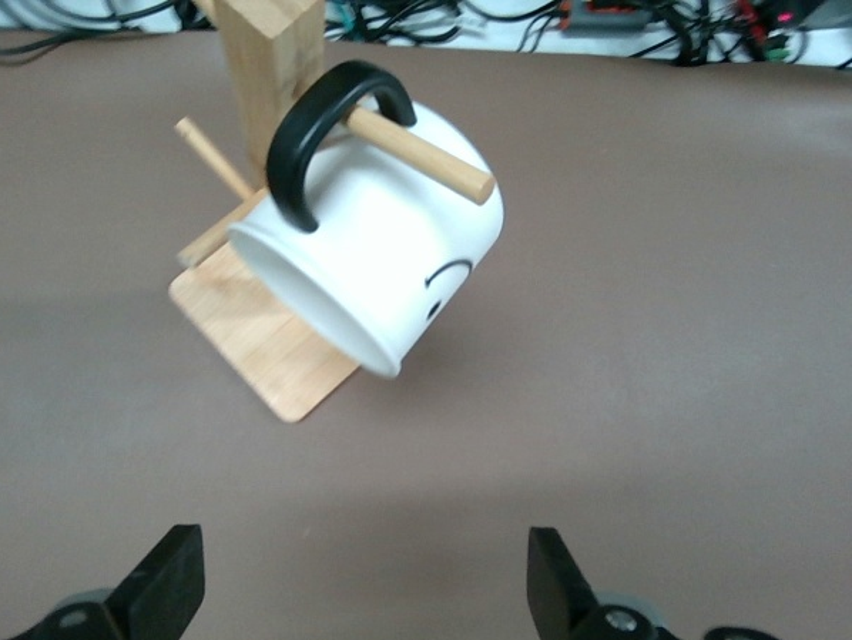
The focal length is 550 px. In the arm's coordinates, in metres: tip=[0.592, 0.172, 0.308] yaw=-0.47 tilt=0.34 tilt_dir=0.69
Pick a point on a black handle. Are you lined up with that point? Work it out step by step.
Black handle: pixel (336, 91)
Where the gripper would land: (339, 504)
Error right in the image ≈ -0.009 m
Error up in the image ≈ 0.144 m
Image right, in the arm's axes = (cos(yaw), sin(yaw)) = (cos(-0.47), sin(-0.47)) = (0.892, -0.453)
Image up, in the arm's axes = (-sin(yaw), cos(yaw)) = (0.453, 0.892)
Move = error right × image right + error up × image up = -0.009 × (0.892, -0.453) + 0.144 × (0.453, 0.892) = (0.057, 0.133) m
Target = tip + move = (0.592, 0.172) + (0.057, 0.133) = (0.649, 0.305) m
Distance to move = √(0.057² + 0.133²) = 0.145 m
Lined up (within 0.02 m)? 0.145 ≥ 0.02, so no
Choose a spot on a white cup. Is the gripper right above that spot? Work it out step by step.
White cup: pixel (398, 243)
Where the gripper would land: (339, 504)
Error right in the image ≈ 0.015 m
Error up in the image ≈ 0.108 m
Image right, in the arm's axes = (cos(yaw), sin(yaw)) = (cos(-0.47), sin(-0.47)) = (0.892, -0.453)
Image up, in the arm's axes = (-sin(yaw), cos(yaw)) = (0.453, 0.892)
Move = error right × image right + error up × image up = 0.015 × (0.892, -0.453) + 0.108 × (0.453, 0.892) = (0.062, 0.090) m
Target = tip + move = (0.592, 0.172) + (0.062, 0.090) = (0.654, 0.262) m
Distance to move = √(0.062² + 0.090²) = 0.109 m
Lined up (within 0.02 m)? 0.109 ≥ 0.02, so no
